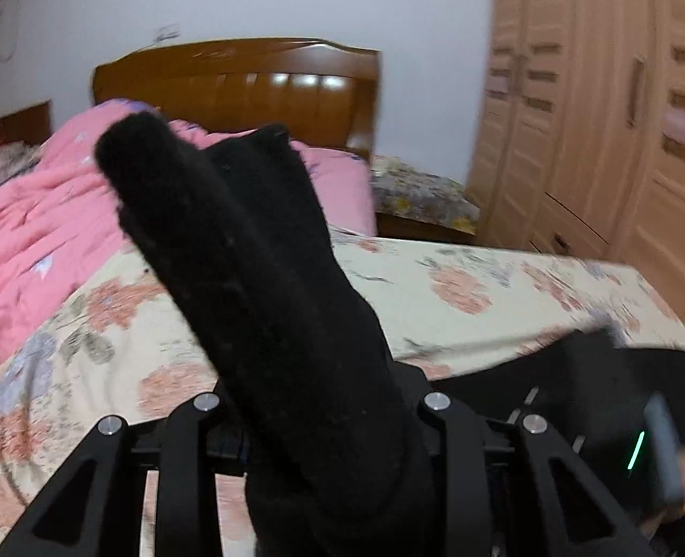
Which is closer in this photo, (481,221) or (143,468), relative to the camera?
(143,468)

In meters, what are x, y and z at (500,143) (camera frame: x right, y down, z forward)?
(0.784, -0.646, 1.391)

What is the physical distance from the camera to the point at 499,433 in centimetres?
7.3

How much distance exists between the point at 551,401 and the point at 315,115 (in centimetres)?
160.2

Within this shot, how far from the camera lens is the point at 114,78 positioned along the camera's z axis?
1.365 meters

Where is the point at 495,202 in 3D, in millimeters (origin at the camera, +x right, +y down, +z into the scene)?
(755, -363, 1475)

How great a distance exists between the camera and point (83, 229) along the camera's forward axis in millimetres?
566

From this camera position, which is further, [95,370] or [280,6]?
[280,6]

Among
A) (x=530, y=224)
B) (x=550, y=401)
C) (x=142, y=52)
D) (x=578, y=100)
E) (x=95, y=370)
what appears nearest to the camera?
(x=550, y=401)

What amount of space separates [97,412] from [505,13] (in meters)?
1.985

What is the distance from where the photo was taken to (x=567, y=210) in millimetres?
908

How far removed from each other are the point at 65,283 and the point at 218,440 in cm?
57.4

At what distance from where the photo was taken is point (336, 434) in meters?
0.063

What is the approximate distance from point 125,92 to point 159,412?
198.2 centimetres

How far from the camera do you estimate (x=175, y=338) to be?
0.331 metres

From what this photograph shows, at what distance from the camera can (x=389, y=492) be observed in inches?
2.33

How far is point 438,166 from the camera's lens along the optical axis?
1.805 meters
